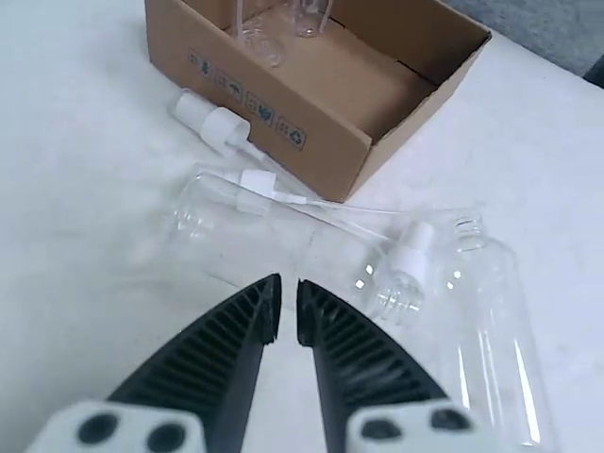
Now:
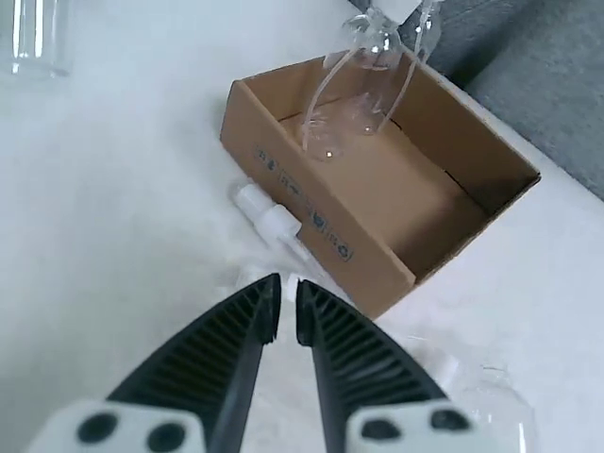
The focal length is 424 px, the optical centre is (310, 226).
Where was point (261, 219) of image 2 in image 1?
[205, 125]
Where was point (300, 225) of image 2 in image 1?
[248, 124]
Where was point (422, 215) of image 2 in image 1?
[378, 105]
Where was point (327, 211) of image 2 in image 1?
[270, 98]
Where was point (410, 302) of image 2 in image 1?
[377, 186]
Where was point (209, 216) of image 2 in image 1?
[151, 135]
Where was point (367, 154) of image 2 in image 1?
[312, 55]
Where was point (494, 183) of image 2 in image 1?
[446, 56]
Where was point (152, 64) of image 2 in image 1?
[66, 1]
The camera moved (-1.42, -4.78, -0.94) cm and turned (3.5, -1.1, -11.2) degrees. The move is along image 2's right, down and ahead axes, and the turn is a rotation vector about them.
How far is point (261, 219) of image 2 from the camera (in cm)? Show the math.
Same point in image 1: (205, 125)
Lens distortion: small
Without the rotation = (205, 125) rotated by (-3.5, 1.1, 11.2) degrees = (234, 135)
Parallax in y = 135 − 219 = -84 px
Pixels from centre = 135 − 226 = -91 px
Depth = (focal length × move down − pixels from centre × move ahead) / parallax = (424 × (-4.78) − (-91) × (-0.94)) / (-84) = (-2026.72 − 85.54) / (-84) = -2112.26 / (-84) = 25.1 cm
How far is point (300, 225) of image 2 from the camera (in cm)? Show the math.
Same point in image 1: (248, 124)
Lens distortion: small
Without the rotation = (248, 124) rotated by (-3.5, 1.1, 11.2) degrees = (275, 142)
Parallax in y = 142 − 225 = -83 px
Pixels from centre = 142 − 226 = -84 px
Depth = (focal length × move down − pixels from centre × move ahead) / parallax = (424 × (-4.78) − (-84) × (-0.94)) / (-83) = (-2026.72 − 78.96) / (-83) = -2105.68 / (-83) = 25.4 cm
